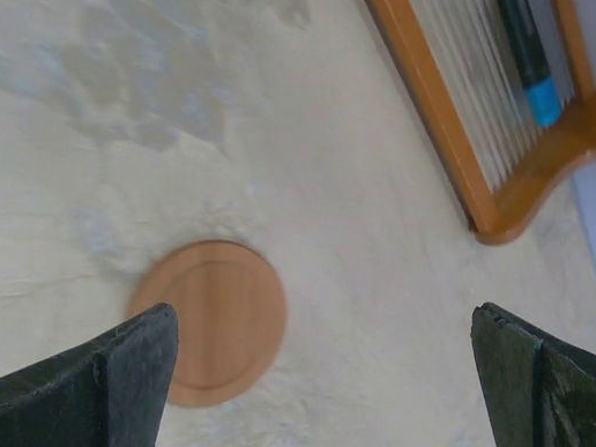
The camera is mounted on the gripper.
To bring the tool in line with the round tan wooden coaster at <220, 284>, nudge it left.
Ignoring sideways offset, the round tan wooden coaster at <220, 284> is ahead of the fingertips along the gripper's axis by 7.5cm.
